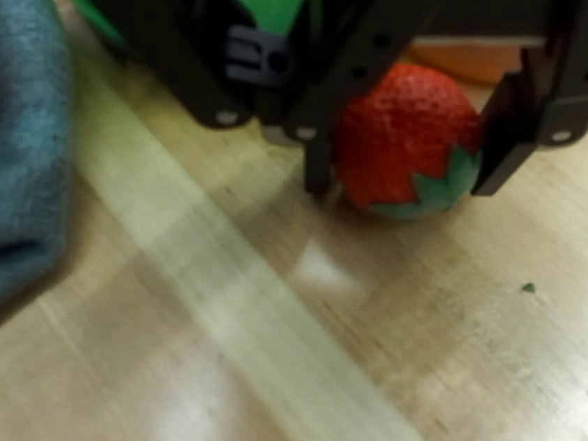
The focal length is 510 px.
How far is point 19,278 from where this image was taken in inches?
6.09

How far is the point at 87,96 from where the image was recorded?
0.19m

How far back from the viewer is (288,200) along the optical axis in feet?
0.56

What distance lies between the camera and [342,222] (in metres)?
0.17

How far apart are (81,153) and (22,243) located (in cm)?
3.9

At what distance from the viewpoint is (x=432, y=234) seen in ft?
0.54

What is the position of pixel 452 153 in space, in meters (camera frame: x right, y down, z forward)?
(0.041, -0.017, 0.133)

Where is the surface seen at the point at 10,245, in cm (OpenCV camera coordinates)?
(-8.6, 0.8, 15.5)

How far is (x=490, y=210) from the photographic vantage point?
0.552 feet

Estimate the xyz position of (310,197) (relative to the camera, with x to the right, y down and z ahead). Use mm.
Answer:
(6, -8, 171)

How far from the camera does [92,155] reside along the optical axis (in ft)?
0.58

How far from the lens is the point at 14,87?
0.498ft

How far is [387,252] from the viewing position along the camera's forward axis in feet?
0.54
